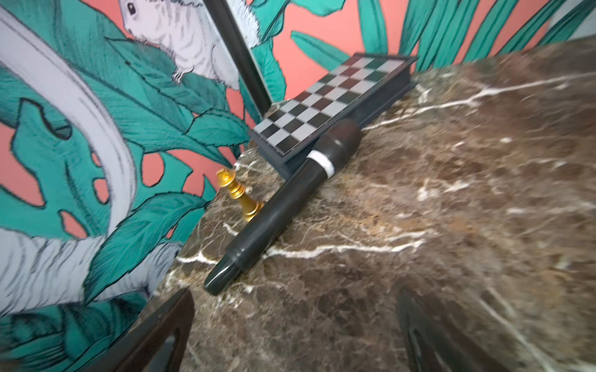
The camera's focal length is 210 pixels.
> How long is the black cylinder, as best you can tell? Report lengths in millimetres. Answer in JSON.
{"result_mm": 233}
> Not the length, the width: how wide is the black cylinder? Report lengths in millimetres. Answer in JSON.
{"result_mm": 32}
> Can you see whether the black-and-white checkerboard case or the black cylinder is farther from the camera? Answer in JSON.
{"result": "black-and-white checkerboard case"}
